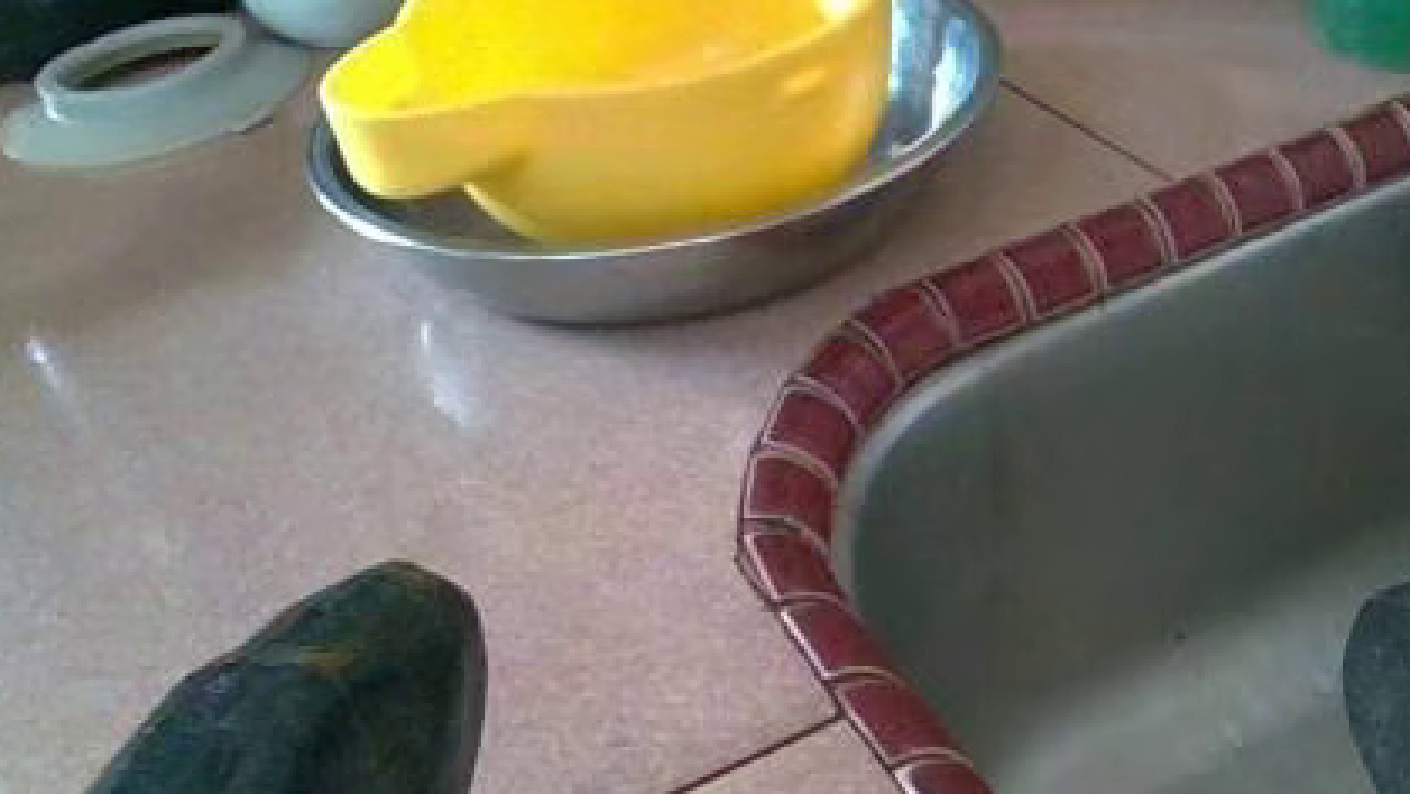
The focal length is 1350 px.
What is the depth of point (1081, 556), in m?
0.34
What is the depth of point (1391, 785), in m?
0.10
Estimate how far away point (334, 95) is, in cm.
26.9
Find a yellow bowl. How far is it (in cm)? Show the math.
Pixel: (651, 129)
Edge pixels: (326, 114), (887, 39)
Apparent size = √((887 − 326)² + (114 − 39)²) = 566 px
Actual size ≈ 11.4 cm
Distance = focal length × actual size ÷ apparent size = 1350 × 11.4 ÷ 566 = 27.2 cm
